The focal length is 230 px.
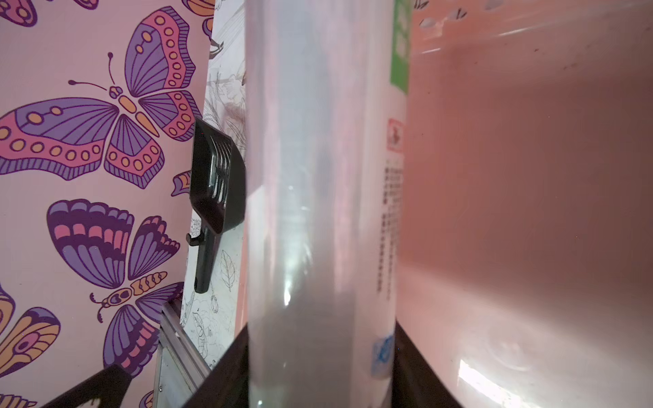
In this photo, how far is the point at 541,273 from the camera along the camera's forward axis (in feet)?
0.375

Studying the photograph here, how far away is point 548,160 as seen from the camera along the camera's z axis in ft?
0.371

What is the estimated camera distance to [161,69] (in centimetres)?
36.2

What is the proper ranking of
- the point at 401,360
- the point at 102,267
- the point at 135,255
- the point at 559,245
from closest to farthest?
1. the point at 401,360
2. the point at 559,245
3. the point at 102,267
4. the point at 135,255

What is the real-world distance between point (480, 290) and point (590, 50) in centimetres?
12.0

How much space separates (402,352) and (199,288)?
1.053 ft

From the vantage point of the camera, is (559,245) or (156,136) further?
(156,136)

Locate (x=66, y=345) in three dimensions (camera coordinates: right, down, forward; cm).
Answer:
(-38.2, 20.5, 34.4)

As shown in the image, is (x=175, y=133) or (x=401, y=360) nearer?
(x=401, y=360)

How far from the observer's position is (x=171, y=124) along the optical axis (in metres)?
0.387

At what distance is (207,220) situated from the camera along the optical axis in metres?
0.285

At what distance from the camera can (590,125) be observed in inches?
4.13

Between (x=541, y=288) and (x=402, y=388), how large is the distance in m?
0.095

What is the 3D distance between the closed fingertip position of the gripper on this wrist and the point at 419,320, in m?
0.086

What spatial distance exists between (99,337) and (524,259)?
0.562 meters

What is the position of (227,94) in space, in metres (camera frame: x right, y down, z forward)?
(-0.125, -0.132, 0.306)

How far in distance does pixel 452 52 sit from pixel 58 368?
0.605 metres

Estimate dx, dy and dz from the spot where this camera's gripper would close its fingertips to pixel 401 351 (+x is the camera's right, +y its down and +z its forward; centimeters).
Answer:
(2.7, -0.2, -1.6)

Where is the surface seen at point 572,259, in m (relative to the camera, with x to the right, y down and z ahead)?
(0.119, 0.026, 0.108)

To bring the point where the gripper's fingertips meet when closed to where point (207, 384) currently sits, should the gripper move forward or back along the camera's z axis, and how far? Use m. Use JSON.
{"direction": "back", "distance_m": 0.027}

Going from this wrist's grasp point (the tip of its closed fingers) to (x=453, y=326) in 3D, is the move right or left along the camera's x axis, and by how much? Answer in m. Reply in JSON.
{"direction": "right", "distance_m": 0.079}

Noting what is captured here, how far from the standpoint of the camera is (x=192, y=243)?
0.944ft

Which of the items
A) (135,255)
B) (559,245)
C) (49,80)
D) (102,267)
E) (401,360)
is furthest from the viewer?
(135,255)

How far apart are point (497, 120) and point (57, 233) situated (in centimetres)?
50.0

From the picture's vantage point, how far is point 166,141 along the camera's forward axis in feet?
1.268

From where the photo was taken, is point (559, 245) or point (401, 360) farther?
point (559, 245)

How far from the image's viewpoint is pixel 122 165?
34.9 centimetres
